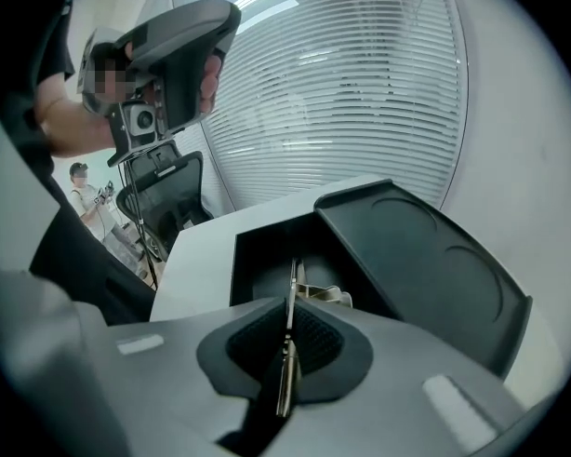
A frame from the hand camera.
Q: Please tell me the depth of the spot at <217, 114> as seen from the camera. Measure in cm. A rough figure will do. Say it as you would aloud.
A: Fifty-seven centimetres.
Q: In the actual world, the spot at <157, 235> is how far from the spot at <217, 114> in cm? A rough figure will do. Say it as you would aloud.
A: Seventy-five centimetres.
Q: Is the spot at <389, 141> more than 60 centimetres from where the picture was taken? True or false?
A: False.
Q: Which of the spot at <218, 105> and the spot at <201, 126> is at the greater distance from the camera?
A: The spot at <201, 126>.
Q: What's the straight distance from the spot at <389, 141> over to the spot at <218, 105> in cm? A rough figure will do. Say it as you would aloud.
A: Seventy-eight centimetres.
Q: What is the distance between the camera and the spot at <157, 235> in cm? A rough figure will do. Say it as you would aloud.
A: Sixty-six centimetres.
